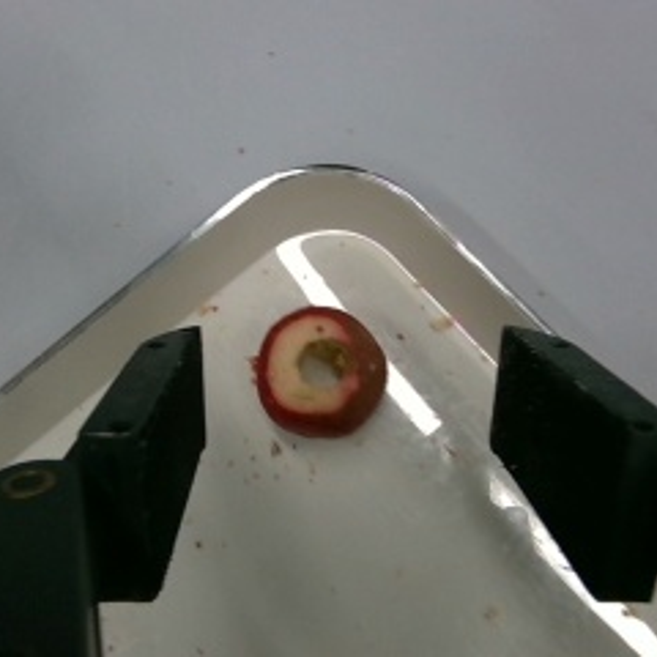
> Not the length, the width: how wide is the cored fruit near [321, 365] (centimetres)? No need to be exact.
Approximately 3 cm.
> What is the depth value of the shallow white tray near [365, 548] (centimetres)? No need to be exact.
Around 13 cm.
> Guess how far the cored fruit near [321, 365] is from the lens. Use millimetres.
The cored fruit near [321, 365] sits about 126 mm away.
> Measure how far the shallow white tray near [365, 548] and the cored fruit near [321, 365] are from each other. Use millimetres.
Just about 43 mm.
